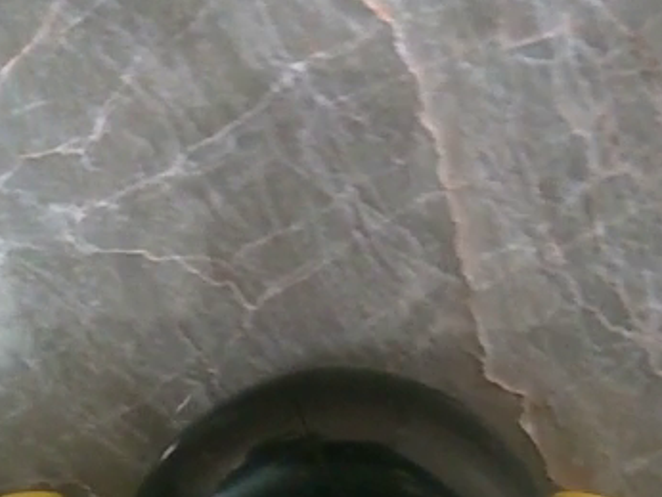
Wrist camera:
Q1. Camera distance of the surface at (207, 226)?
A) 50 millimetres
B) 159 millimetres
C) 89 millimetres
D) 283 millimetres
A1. C)

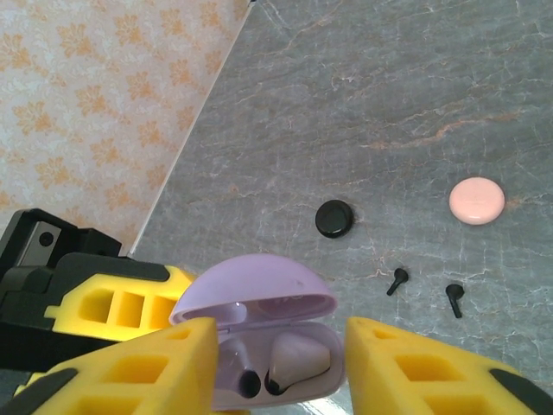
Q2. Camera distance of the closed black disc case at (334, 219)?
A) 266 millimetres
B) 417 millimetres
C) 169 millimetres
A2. B)

